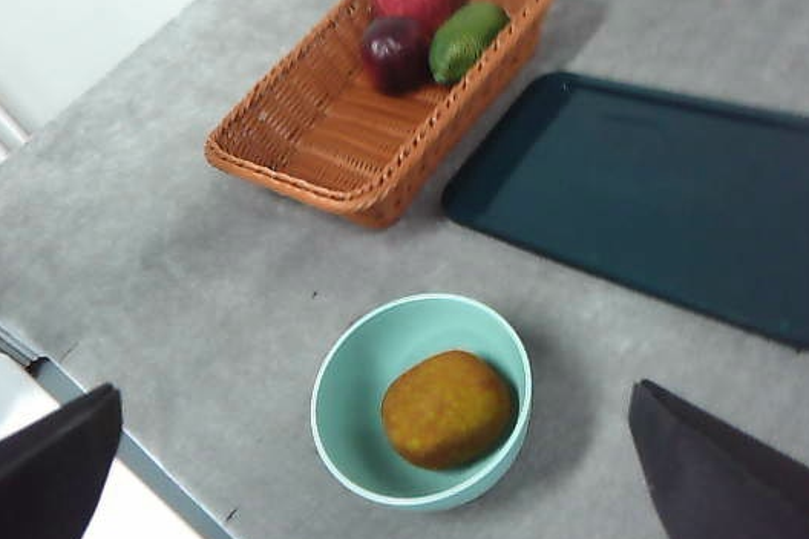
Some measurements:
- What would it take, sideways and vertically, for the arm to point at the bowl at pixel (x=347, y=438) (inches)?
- Slide 0.6 inches left and 6.7 inches down.
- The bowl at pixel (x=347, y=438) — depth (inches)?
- I'd say 15.1 inches.
